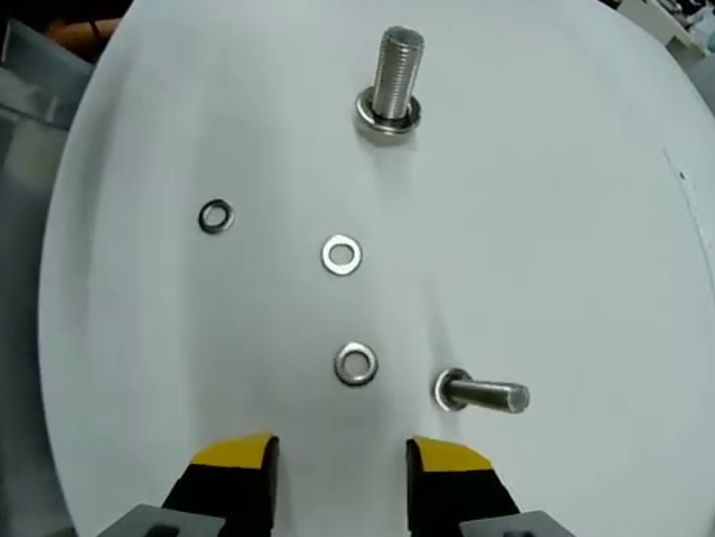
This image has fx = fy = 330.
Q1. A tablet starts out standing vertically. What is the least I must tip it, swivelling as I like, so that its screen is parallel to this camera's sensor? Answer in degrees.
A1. 72

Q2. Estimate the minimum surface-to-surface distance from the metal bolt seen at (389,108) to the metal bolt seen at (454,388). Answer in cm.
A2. 11.7

